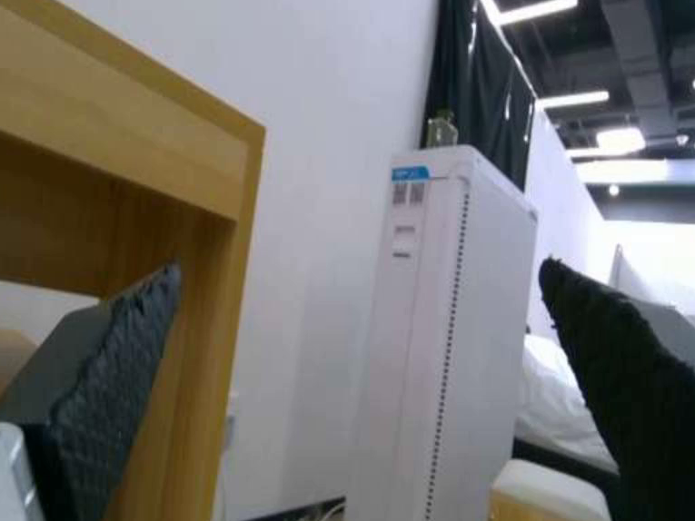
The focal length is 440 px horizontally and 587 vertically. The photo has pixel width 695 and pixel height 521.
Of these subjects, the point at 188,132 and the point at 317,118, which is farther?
the point at 317,118

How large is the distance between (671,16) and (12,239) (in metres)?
5.920

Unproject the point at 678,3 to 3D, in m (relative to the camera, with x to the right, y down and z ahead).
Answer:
(3.261, -1.907, 4.537)

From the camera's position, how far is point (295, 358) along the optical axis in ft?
5.045

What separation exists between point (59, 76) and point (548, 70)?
6022 mm

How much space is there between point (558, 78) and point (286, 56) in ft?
16.641

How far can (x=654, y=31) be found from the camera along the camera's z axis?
4.472 meters

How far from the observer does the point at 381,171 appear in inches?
73.35

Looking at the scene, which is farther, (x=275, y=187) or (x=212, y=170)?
(x=275, y=187)

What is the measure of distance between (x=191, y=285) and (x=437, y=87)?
1829mm

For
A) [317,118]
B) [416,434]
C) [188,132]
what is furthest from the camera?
[317,118]

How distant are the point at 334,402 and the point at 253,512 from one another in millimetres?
437

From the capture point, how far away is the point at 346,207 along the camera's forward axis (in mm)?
1709

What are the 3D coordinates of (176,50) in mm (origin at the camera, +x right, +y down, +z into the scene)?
(-460, -424, 1176)

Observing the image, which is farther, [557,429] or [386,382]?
[557,429]

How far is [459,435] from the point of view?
125.6cm

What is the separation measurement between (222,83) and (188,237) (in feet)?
2.617

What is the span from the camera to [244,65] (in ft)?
4.413

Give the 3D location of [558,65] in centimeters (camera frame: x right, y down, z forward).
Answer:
(255.2, -177.3, 550.3)

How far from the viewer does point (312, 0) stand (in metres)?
1.548

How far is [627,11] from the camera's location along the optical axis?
4245 mm

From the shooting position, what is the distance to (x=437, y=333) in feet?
3.914

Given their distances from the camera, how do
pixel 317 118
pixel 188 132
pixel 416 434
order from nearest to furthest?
pixel 188 132, pixel 416 434, pixel 317 118
